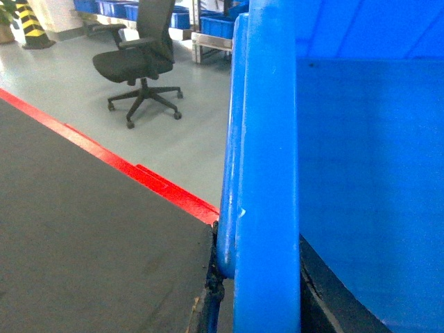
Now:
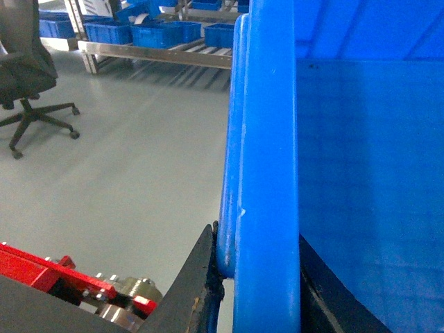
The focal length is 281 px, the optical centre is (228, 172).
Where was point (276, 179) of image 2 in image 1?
moved
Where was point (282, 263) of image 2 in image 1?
on the gripper
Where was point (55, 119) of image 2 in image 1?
[164, 99]
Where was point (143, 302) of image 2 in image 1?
hidden
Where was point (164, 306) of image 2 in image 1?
on the gripper
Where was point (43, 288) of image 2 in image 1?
hidden
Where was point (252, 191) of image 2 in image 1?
moved
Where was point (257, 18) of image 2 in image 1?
moved
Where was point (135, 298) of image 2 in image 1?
hidden
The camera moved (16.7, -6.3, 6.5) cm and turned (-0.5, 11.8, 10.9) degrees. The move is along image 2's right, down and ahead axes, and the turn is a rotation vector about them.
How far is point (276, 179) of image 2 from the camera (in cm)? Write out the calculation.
Match in image 1: it moved, so can't triangulate
Depth ≈ 7.4 cm
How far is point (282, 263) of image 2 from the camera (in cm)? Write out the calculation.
Match in image 1: it moves with the camera, so can't triangulate
Depth ≈ 6.7 cm
